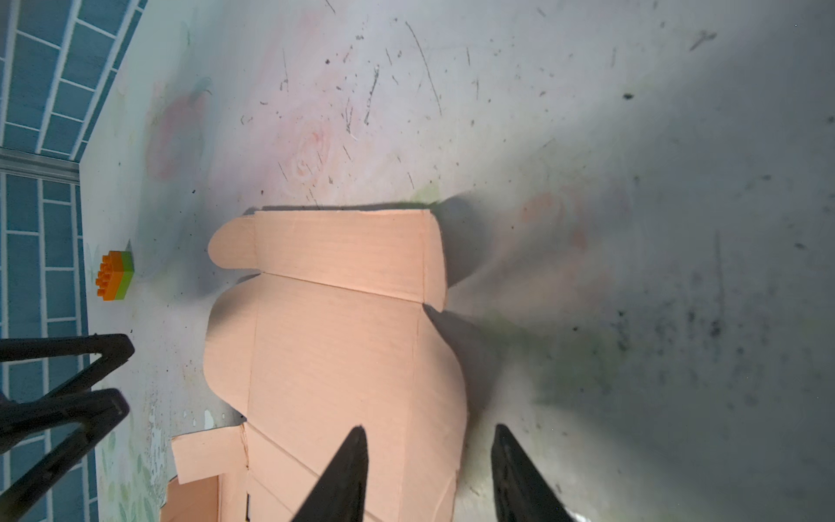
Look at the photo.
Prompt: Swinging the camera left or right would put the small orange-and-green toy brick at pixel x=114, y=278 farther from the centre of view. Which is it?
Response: Right.

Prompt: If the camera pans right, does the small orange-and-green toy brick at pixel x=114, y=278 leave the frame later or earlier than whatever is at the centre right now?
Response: Earlier.

